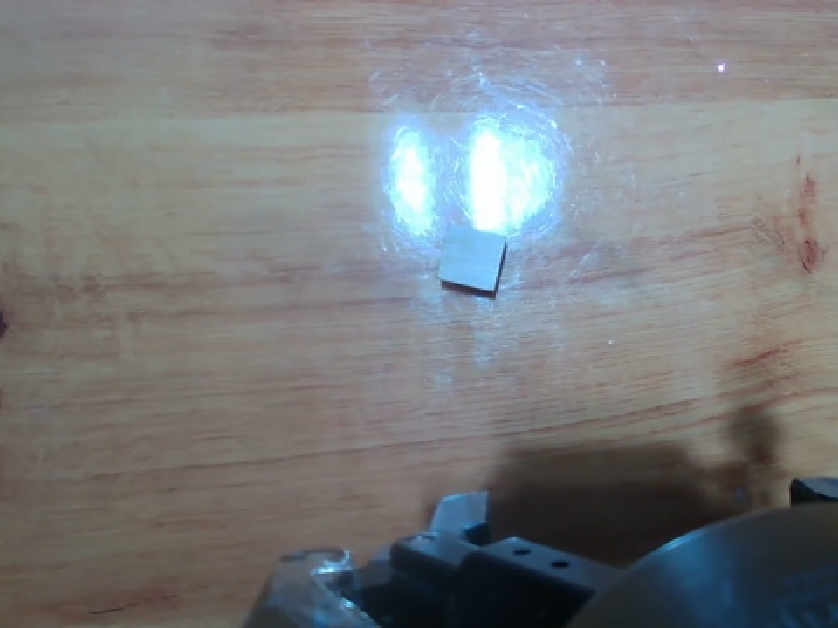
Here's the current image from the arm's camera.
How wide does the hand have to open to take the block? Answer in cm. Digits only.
3
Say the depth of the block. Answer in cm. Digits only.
40
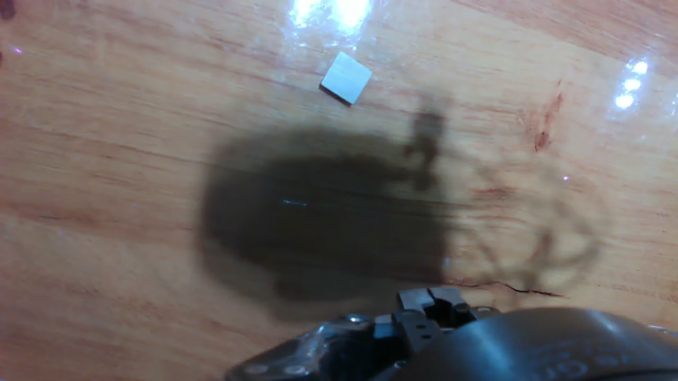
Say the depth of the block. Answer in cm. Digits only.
37
